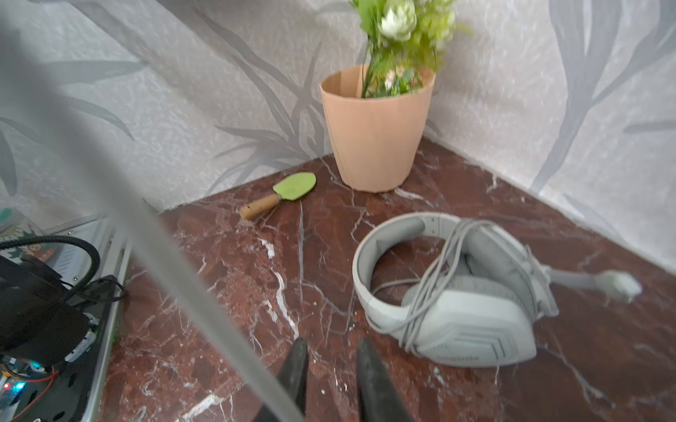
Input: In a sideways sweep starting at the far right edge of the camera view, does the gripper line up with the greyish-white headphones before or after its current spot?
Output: Before
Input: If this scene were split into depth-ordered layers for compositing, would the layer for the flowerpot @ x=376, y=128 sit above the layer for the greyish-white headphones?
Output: No
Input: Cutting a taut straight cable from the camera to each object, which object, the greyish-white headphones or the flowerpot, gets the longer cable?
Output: The flowerpot
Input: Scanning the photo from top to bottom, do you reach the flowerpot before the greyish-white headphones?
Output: Yes
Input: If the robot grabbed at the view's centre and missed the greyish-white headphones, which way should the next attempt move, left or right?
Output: Right
